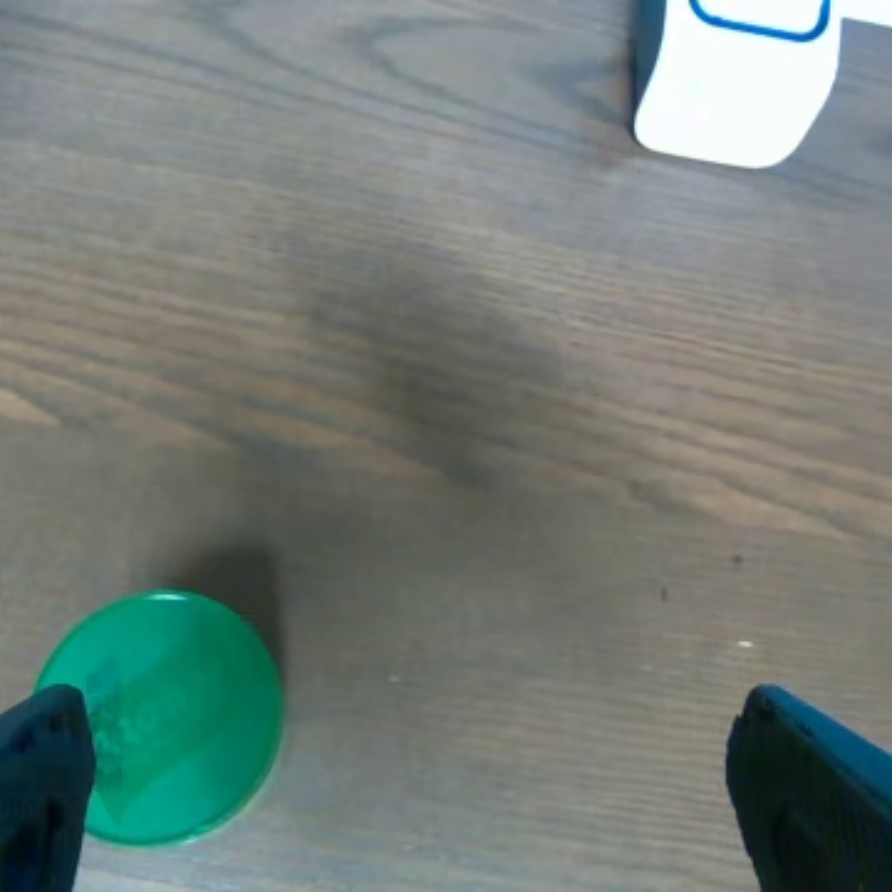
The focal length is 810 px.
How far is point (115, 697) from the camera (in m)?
0.204
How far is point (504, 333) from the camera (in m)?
0.370
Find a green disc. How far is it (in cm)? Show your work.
Location: (164, 660)
Edges: (129, 597), (209, 829)
Span in pixels = sqrt((209 - 129)^2 + (829 - 597)^2) = 245 px
True span ≈ 6.3 cm
Depth = focal length * true span / span in pixels = 810 * 6.3 / 245 = 20.8 cm
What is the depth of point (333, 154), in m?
0.398
